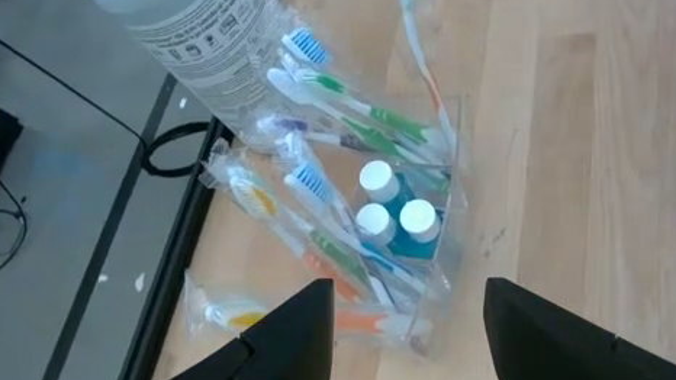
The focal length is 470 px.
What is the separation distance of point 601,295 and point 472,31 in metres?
0.27

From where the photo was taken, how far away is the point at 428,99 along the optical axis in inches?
17.20

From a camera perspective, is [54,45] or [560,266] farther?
[54,45]

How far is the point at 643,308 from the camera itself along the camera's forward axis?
0.980 ft

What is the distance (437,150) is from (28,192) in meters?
2.20

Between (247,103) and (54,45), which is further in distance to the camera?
(54,45)

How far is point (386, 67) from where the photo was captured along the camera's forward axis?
472mm

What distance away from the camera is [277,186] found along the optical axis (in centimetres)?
26.1

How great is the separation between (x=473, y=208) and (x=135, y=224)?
1597 mm

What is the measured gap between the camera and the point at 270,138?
0.26 metres

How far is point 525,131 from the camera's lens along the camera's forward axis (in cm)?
38.7

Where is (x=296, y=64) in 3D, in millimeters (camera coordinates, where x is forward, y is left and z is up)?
(279, 24, 73)

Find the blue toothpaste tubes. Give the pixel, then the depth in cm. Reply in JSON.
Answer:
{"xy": [395, 222], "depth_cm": 30.4}

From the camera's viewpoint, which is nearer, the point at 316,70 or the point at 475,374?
the point at 316,70

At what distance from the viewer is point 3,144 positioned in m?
2.21

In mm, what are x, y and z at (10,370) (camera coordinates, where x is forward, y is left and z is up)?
(1656, 1138, -630)

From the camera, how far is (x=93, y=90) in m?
2.19

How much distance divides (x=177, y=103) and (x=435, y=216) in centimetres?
182.6

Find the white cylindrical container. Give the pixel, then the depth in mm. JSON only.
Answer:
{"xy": [193, 26], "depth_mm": 329}
